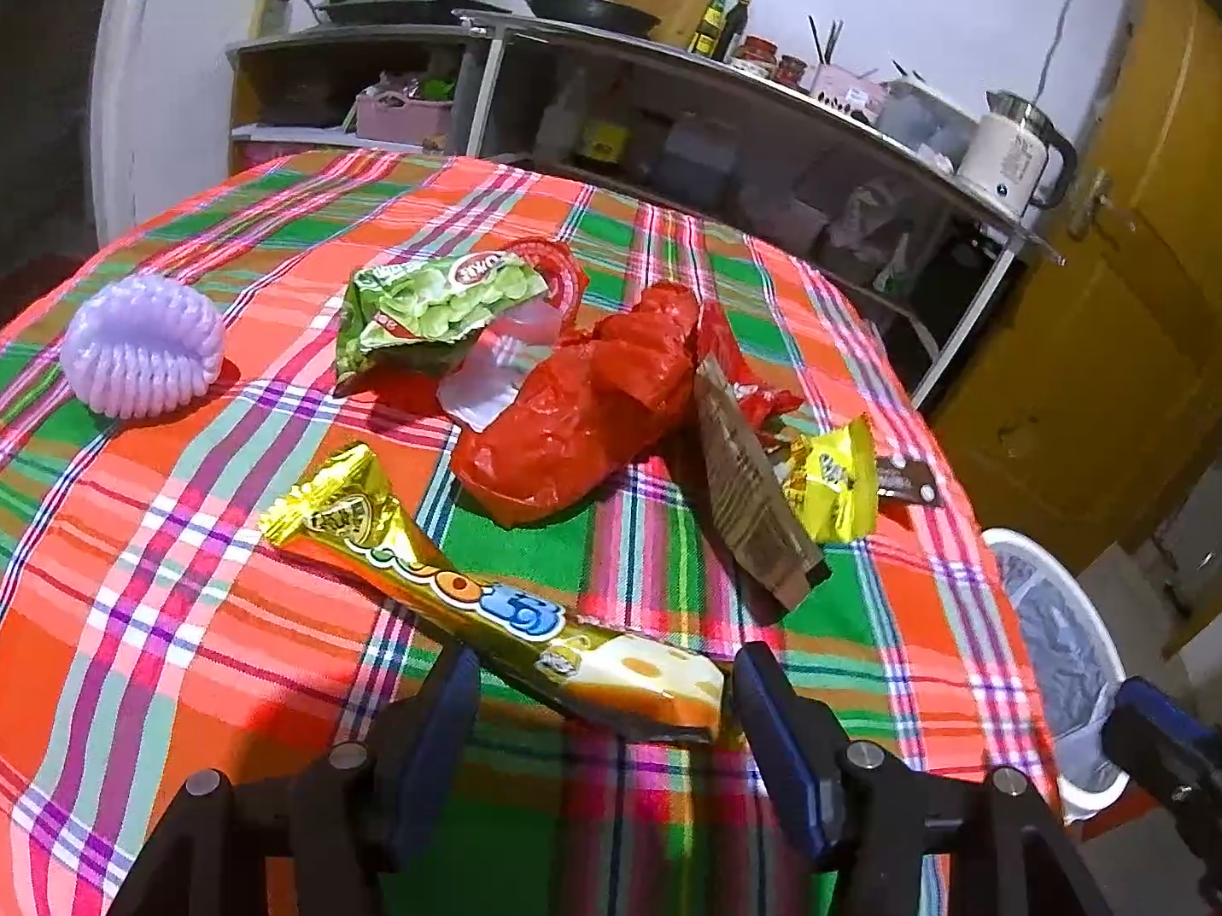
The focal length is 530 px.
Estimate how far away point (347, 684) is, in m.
0.11
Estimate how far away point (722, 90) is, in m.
0.87
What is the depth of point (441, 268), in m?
0.15
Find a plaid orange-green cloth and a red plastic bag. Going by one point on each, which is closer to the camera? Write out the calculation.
Plaid orange-green cloth: pixel (579, 874), depth: about 9.7 cm
Red plastic bag: pixel (612, 388), depth: about 14.2 cm
Depths: 9.7 < 14.2
Closer: plaid orange-green cloth
